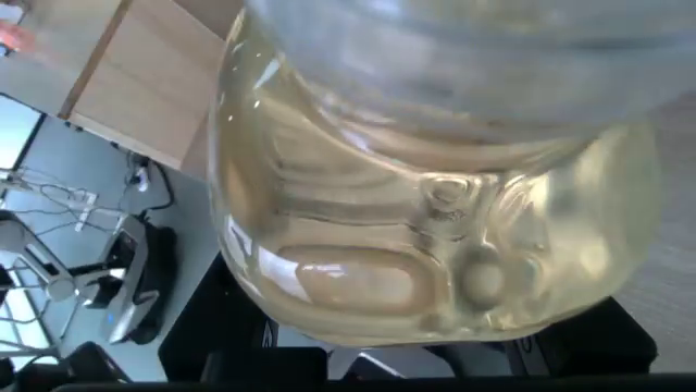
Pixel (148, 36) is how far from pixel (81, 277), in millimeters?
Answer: Just about 1406 mm.
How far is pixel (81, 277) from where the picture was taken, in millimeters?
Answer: 1619 mm, roughly.
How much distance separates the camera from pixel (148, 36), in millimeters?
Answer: Estimated at 743 mm.
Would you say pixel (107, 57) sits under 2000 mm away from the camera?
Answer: yes
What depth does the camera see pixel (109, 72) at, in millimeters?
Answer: Depth: 710 mm.
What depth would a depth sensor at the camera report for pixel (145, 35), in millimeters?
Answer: It's roughly 738 mm from the lens.
